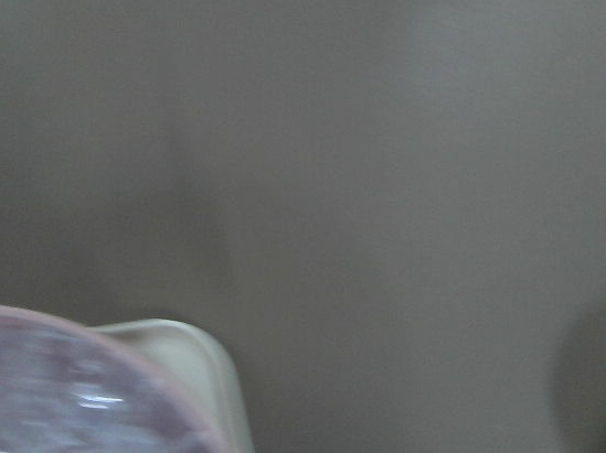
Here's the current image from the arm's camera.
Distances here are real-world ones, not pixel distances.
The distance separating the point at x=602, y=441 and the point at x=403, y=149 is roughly two hundred eleven millimetres.
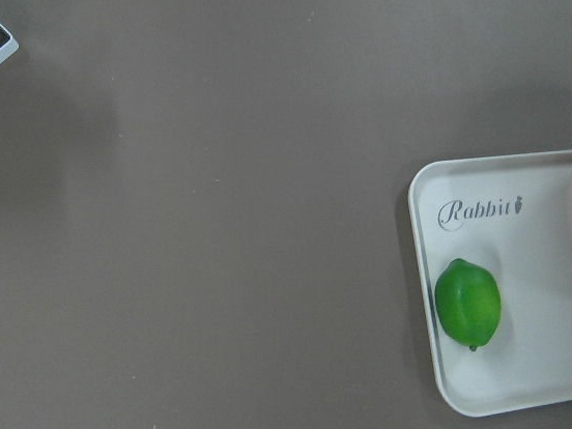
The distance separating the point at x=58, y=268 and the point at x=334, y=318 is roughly two hundred thirty-one millimetres.
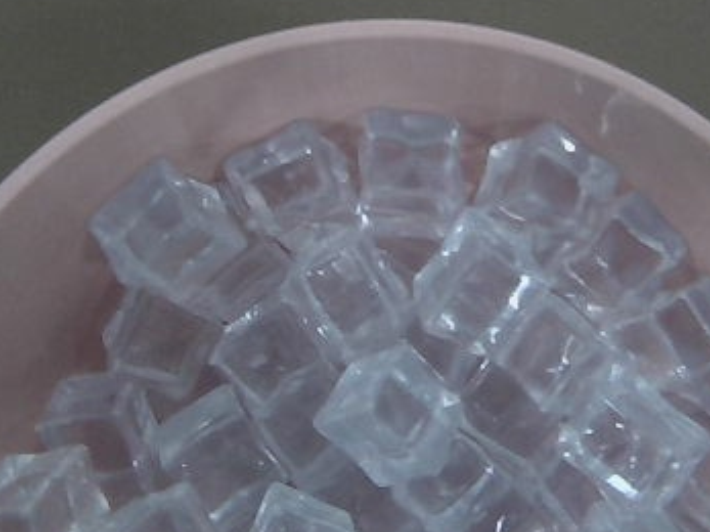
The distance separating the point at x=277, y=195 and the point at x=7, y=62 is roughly one hundred eight millimetres.
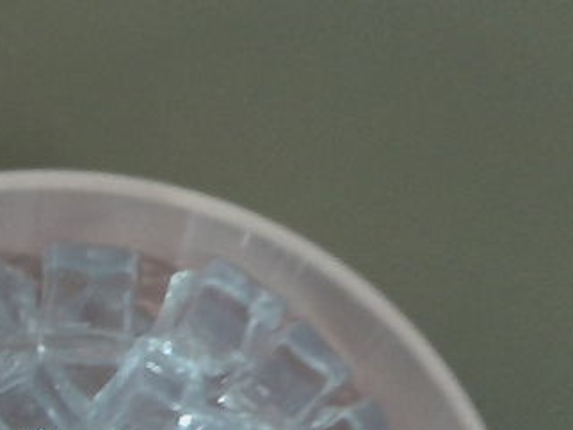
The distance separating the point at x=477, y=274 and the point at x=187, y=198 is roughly one hundred forty-six millimetres.
